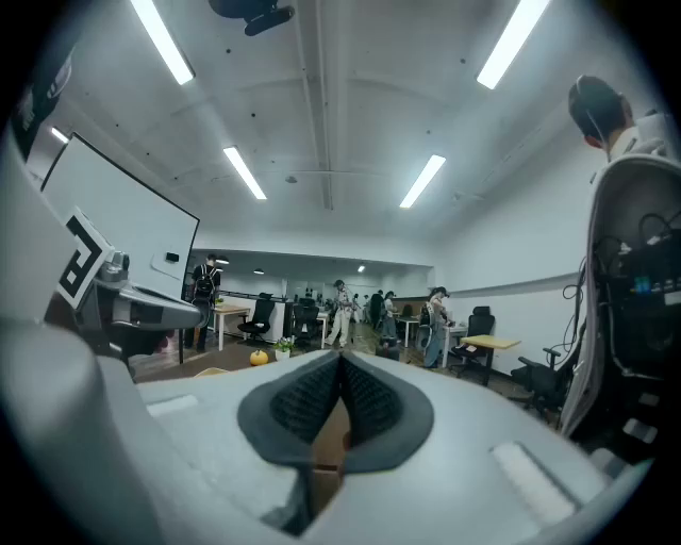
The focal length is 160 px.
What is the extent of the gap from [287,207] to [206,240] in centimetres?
238.5

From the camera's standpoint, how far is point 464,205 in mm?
2585

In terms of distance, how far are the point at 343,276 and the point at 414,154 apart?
401.0 centimetres

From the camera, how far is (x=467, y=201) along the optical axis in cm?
244.6

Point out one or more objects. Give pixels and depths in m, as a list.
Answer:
- pumpkin (258, 359): 0.738 m

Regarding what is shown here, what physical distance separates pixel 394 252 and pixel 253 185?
3.113 m

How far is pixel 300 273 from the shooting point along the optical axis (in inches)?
209.48

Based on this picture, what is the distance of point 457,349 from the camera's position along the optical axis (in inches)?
82.24

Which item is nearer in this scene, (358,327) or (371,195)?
(371,195)

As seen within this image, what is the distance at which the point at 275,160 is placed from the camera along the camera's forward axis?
2421mm

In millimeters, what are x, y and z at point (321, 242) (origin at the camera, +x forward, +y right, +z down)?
(3600, -510, -749)

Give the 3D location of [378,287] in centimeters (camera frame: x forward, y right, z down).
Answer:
(539.7, 116.2, 44.4)

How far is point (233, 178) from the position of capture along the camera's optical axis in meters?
2.785

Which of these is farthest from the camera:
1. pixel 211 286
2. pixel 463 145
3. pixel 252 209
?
pixel 252 209

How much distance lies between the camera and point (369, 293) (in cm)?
535.0

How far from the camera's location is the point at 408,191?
2183mm

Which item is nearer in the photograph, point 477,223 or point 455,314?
point 477,223

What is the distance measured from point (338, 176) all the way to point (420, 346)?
3523 mm
